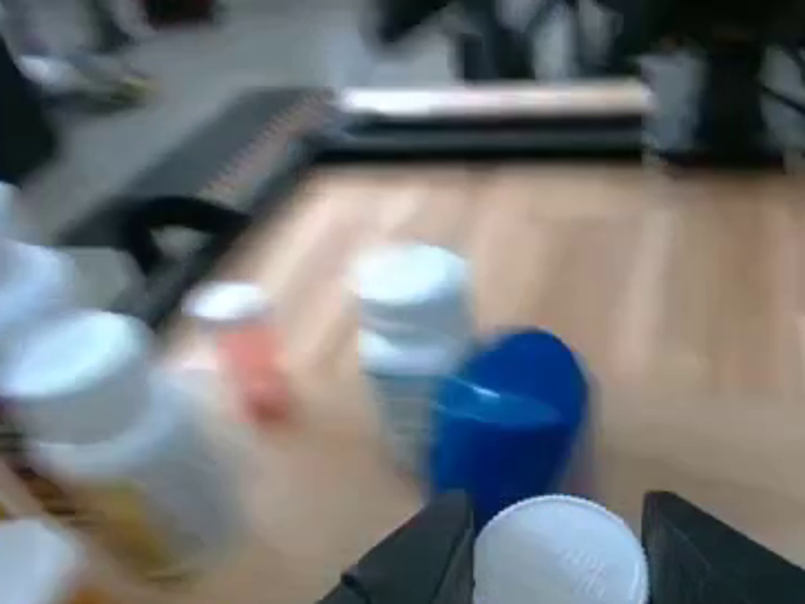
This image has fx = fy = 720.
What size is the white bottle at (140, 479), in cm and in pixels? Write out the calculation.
Physical size ~ 10.1 cm
Opposite edges: (47, 324), (194, 569)
Size in pixels = sqrt((194 - 47)**2 + (569 - 324)**2) = 286 px
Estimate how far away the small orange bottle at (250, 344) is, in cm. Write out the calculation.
Physical size ~ 6.4 cm
Opposite edges: (216, 283), (288, 410)
Size in pixels = sqrt((288 - 216)**2 + (410 - 283)**2) = 146 px
Depth = focal length * physical size / size in pixels = 720 * 6.4 / 146 = 31.6 cm
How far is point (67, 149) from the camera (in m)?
3.074
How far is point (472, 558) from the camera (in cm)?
9.5
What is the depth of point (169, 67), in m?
3.747
